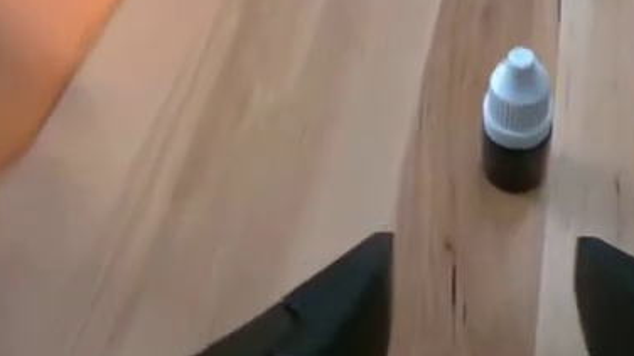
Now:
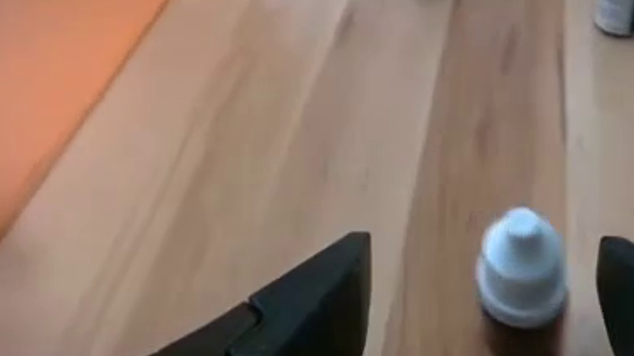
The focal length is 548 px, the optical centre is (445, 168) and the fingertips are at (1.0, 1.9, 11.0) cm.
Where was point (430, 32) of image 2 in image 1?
out of view
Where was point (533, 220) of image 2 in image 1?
[530, 57]
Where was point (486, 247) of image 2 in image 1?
[492, 82]
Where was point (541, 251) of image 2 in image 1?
[536, 82]
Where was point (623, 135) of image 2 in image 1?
[608, 19]
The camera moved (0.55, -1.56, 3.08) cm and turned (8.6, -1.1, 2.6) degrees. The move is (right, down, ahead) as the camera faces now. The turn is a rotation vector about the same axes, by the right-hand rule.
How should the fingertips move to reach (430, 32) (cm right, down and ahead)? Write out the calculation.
Same point in image 1: out of view, so can't triangulate
Depth by eye ~ 20.3 cm
Right of the camera = (x - centre x) * depth / focal length = (430 - 445) * 20.3 / 548 = -0.6 cm
Down from the camera = (y - centre y) * depth / focal length = (32 - 168) * 20.3 / 548 = -5.0 cm
Offset = (right, down, depth) - fingertips = (-0.6, -5.0, 20.3) - (1.0, 1.9, 11.0) = (-1.6, -6.9, 9.3) cm
Would closing now pinch that exact spot? no
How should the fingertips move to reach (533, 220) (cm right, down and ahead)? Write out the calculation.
Same point in image 1: (530, 57)
Lens distortion: small
With the camera's turn undone = (530, 57) rotated by (-8.6, 1.1, -2.6) degrees = (536, 137)
Disparity in y = 137 - 220 = -83 px
Pixels from centre = 137 - 168 = -31 px
Depth = (focal length * move down - pixels from centre * move ahead) / disparity = (548 * (-1.56) - (-31) * 3.08) / (-83) = (-854.88 - (-95.48)) / (-83) = -759.4 / (-83) = 9.1 cm
Right of the camera = (x - centre x) * depth / focal length = (533 - 445) * 9.1 / 548 = 1.5 cm
Down from the camera = (y - centre y) * depth / focal length = (220 - 168) * 9.1 / 548 = 0.9 cm
Offset = (right, down, depth) - fingertips = (1.5, 0.9, 9.1) - (1.0, 1.9, 11.0) = (0.5, -1.0, -1.9) cm
Would closing now pinch that exact spot? maybe
